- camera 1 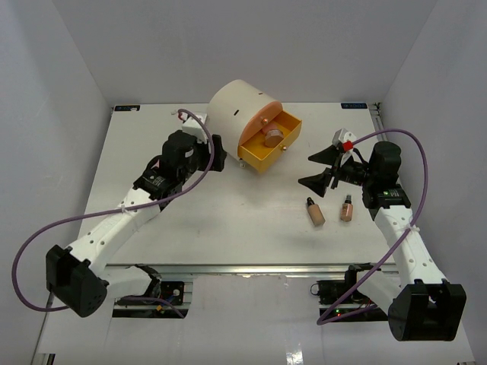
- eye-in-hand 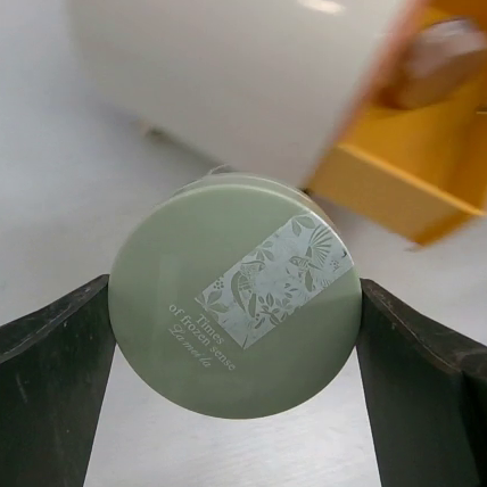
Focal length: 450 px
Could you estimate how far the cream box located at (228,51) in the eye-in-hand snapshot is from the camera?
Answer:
8.2 in.
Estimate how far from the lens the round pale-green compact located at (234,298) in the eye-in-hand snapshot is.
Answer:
5.0 in.
